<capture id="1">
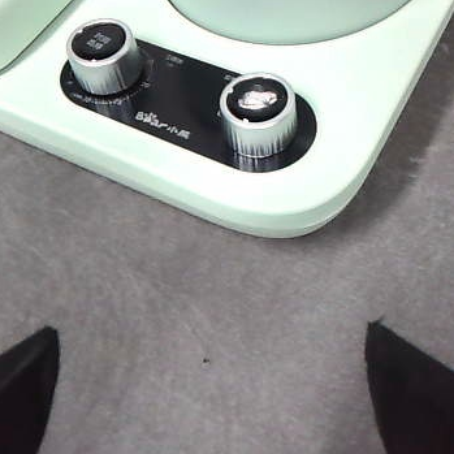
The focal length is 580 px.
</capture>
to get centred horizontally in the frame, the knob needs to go right.
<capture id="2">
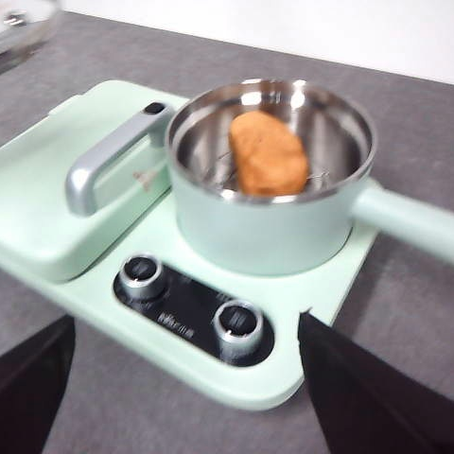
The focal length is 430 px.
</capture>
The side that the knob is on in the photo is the left.
